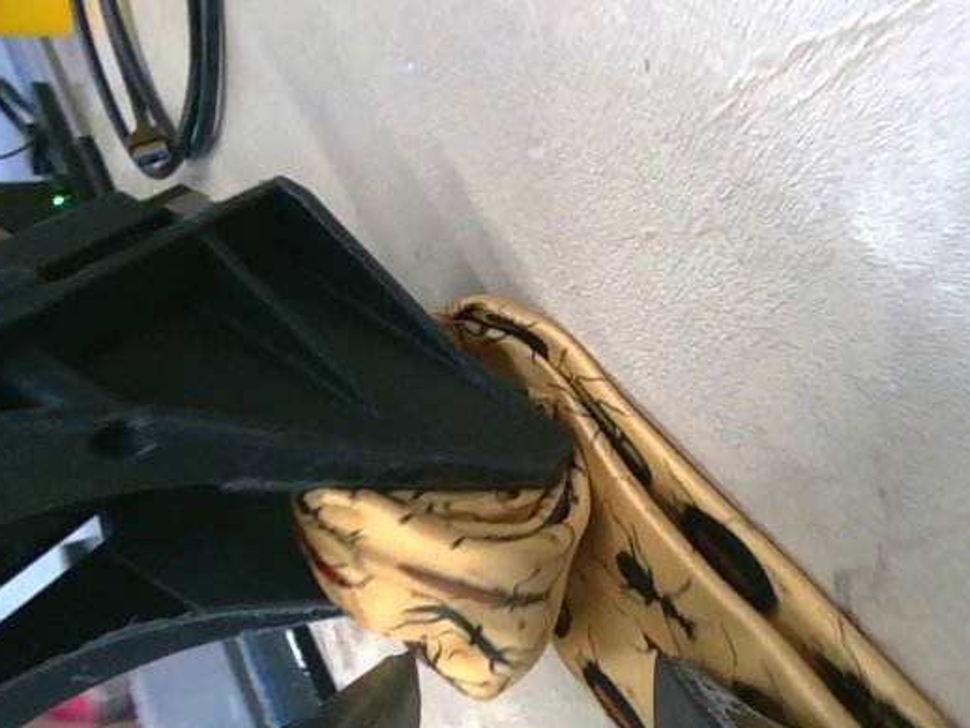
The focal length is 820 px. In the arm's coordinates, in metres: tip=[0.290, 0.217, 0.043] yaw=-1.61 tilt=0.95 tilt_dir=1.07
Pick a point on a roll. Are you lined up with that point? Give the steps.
Roll: pixel (454, 560)
Where the gripper would land if it went straight down: (641, 607)
Error right in the image ≈ -0.015 m
Error up in the image ≈ 0.015 m
Image right, in the arm's axes = (cos(yaw), sin(yaw)) = (cos(-1.61), sin(-1.61)) = (-0.039, -0.999)
Image up, in the arm's axes = (-sin(yaw), cos(yaw)) = (0.999, -0.039)
Move = error right · image right + error up · image up = -0.015 · (-0.039, -0.999) + 0.015 · (0.999, -0.039) = (0.016, 0.014) m
Goal = tip + move = (0.290, 0.217) + (0.016, 0.014) = (0.306, 0.231) m
Length of the move = √(0.016² + 0.014²) = 0.021 m
Lined up (within 0.02 m)? 0.021 ≥ 0.02, so no
